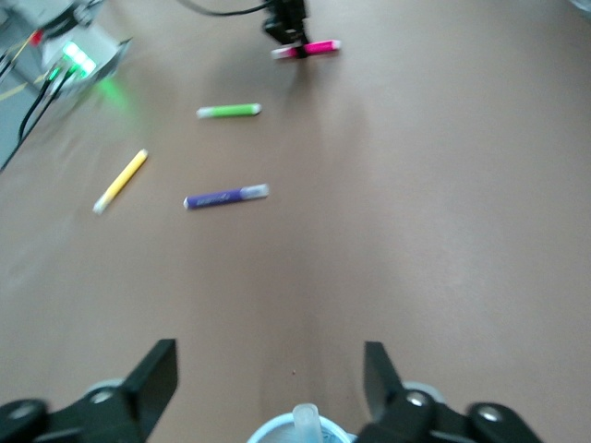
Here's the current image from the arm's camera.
Is the robot's tool lined up with the purple marker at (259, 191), allowing 4 cm of error? Format: JSON
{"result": false}

camera to the purple marker distance pls
Give it in centimetres. Format: JSON
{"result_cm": 47.9}

